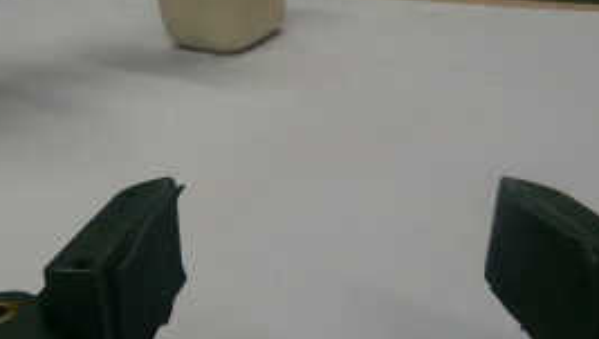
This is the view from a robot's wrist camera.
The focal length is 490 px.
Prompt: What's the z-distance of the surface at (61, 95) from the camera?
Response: Around 13.1 inches

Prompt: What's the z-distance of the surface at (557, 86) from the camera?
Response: Around 11.5 inches

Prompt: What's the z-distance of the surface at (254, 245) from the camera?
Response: Around 7.6 inches

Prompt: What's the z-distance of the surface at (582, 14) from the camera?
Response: Around 15.7 inches

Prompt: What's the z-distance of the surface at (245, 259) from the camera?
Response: Around 7.3 inches

